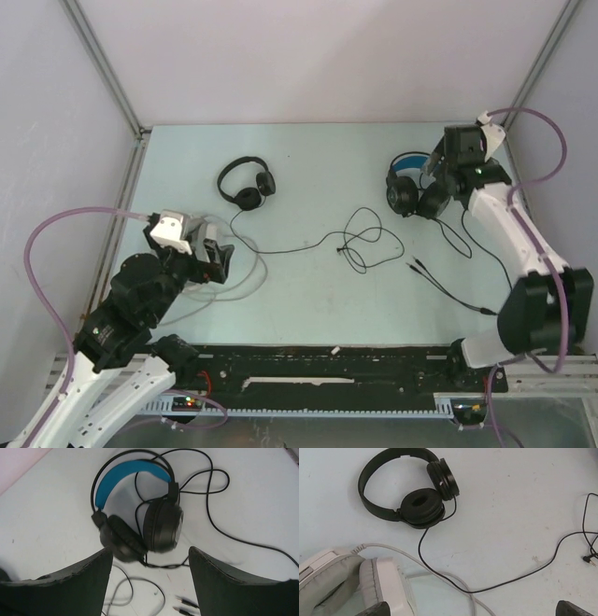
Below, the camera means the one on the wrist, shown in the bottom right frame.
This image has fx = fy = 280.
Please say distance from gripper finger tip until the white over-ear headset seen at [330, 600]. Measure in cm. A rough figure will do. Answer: 27
